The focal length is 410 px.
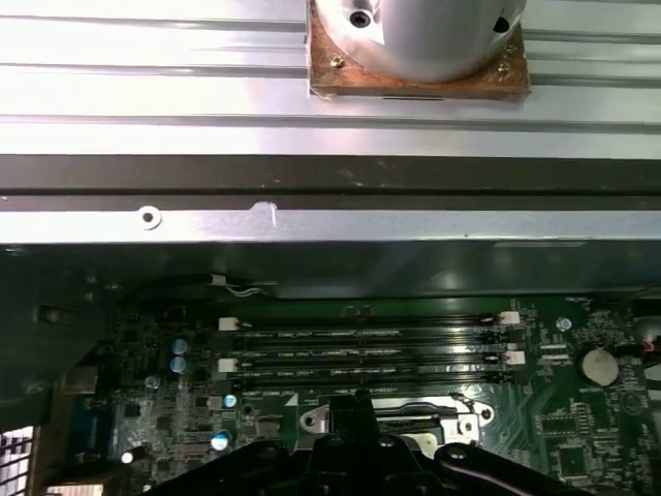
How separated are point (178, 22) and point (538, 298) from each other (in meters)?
0.305

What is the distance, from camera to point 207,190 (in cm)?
8.3

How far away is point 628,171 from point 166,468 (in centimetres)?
22.4

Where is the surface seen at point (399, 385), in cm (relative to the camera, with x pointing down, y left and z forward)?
(7.1, -3.8, 21.8)

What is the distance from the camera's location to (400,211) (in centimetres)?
8.5

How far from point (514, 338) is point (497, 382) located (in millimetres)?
28

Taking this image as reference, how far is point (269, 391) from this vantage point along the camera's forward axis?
21.4cm

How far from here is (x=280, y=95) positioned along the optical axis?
0.284m

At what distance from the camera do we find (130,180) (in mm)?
82

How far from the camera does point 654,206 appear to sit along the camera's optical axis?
8.9 cm

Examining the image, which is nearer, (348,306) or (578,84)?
(348,306)

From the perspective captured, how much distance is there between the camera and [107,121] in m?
0.271

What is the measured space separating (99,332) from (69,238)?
0.364ft

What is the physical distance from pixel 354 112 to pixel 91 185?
229 millimetres

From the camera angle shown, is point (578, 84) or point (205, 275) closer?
point (205, 275)

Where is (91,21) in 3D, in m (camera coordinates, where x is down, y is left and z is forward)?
(-0.164, 0.169, 0.288)

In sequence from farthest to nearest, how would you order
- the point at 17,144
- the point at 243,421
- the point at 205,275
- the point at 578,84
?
the point at 578,84, the point at 17,144, the point at 243,421, the point at 205,275

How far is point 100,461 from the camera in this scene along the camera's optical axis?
198 mm

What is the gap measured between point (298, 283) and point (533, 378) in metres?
0.142

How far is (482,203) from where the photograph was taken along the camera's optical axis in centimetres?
8.6

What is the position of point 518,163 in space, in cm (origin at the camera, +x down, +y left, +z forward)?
(-1.9, -4.1, 8.8)

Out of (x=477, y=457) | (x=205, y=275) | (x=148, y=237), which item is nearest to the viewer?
(x=148, y=237)
